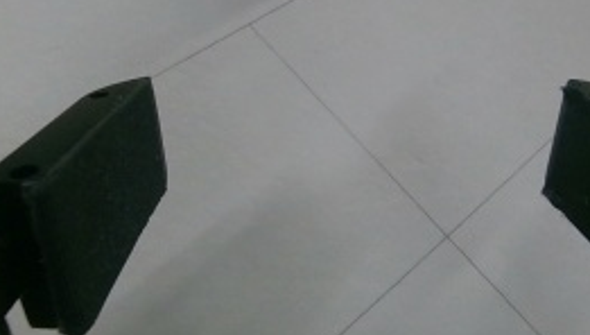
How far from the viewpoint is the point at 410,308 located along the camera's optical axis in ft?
0.414

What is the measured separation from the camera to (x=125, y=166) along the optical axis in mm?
87

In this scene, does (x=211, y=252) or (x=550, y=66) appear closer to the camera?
(x=211, y=252)

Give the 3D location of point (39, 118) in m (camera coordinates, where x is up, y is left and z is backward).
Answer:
(0.014, 0.073, -0.143)

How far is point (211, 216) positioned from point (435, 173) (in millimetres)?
66

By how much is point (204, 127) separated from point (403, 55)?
0.230 feet

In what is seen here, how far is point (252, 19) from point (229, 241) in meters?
0.076

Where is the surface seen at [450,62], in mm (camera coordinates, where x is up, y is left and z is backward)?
(36, -53, -162)

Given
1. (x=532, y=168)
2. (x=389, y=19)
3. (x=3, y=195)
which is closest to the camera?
(x=3, y=195)

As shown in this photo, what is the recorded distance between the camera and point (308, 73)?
156 millimetres

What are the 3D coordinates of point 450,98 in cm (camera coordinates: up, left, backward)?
(2.2, -5.1, -15.5)

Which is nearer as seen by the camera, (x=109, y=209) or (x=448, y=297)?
(x=109, y=209)

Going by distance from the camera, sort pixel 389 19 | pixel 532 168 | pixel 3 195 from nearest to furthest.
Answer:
pixel 3 195, pixel 532 168, pixel 389 19

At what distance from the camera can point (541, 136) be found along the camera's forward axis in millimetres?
151

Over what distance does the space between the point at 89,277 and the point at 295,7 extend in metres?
0.119

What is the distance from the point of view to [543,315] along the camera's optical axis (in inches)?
5.01

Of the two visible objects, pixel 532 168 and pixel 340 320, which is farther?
pixel 532 168

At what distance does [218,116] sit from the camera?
0.147m

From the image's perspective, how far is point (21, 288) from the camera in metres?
0.072

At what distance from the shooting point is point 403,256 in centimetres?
13.2

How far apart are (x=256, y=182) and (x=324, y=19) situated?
0.065m

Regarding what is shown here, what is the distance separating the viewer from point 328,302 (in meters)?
0.126

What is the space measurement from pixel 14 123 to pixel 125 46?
3.9 centimetres
